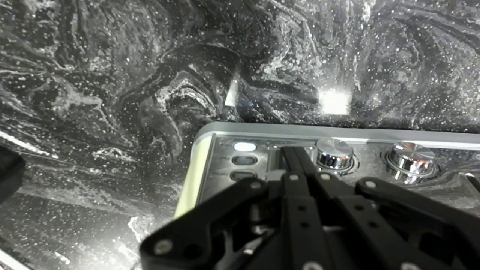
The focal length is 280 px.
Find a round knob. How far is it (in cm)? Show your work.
Position in the image: (335, 151)
Opposite edges: (318, 151), (352, 156)
Size in the image = sqrt((352 - 318)^2 + (156 - 151)^2) = 34 px
Actual size: about 2.4 cm
Depth = focal length * actual size / size in the image = 280 * 2.4 / 34 = 19.8 cm
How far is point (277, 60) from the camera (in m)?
0.22
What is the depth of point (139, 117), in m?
0.25
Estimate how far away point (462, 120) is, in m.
0.24
